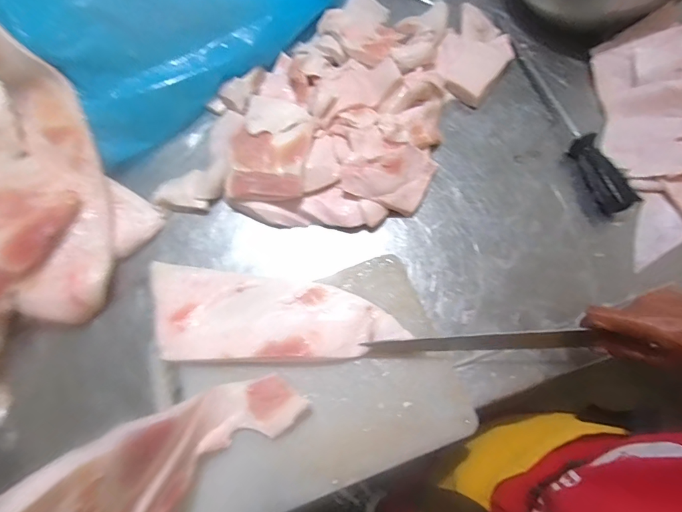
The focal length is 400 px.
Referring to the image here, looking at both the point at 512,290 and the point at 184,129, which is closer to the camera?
the point at 512,290

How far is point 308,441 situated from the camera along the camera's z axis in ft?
1.49

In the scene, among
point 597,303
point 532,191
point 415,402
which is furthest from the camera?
point 532,191

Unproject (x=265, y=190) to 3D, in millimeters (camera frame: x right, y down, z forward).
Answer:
(-103, -89, 551)

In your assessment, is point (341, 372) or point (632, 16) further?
point (632, 16)

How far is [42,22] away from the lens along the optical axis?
0.52 metres

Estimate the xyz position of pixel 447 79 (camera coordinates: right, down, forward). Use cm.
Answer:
(16.8, -27.9, 64.5)

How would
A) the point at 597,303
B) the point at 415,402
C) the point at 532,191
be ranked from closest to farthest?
the point at 415,402
the point at 597,303
the point at 532,191

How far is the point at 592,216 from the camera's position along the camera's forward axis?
576 millimetres

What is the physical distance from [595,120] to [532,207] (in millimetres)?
180

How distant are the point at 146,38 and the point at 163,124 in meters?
0.12

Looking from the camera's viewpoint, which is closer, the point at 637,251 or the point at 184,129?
the point at 637,251

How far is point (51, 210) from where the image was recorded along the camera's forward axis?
0.50 metres

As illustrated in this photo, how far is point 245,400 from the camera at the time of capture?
18.06 inches

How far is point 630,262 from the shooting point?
1.800 feet

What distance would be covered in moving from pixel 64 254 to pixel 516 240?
598 mm

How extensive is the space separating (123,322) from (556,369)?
1.806 ft

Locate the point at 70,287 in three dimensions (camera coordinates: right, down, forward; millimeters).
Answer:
(-341, 40, 502)

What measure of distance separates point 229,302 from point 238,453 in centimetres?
17.7

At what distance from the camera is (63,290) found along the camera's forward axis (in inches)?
19.59

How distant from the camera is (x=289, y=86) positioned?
624 mm

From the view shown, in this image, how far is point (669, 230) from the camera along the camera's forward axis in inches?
21.88

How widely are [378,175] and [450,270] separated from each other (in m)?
0.16
